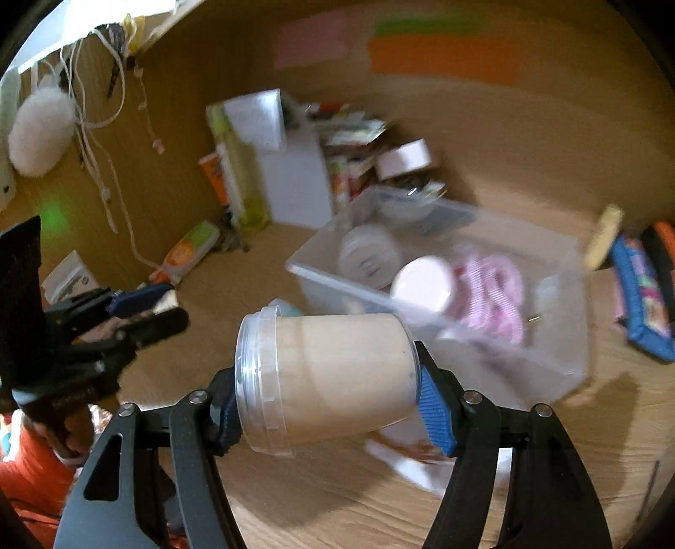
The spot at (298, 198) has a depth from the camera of 37.1cm.
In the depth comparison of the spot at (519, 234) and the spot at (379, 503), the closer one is the spot at (379, 503).
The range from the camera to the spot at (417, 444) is 14.0cm.
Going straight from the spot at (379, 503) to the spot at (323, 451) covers 6.3cm.
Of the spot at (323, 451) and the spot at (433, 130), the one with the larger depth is the spot at (433, 130).
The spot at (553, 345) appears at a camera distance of 18.5cm.
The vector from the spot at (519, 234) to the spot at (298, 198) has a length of 30.0cm.
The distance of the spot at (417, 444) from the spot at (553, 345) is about 17.6cm.
